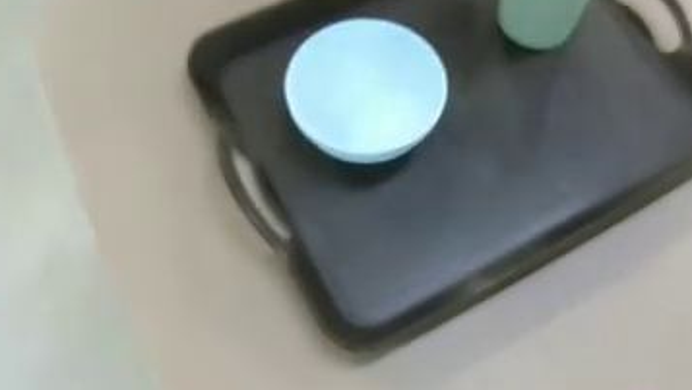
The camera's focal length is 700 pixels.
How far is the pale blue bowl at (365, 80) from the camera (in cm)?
53.2
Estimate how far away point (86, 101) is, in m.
0.527
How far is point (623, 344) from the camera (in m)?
0.509
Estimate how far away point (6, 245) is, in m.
1.301
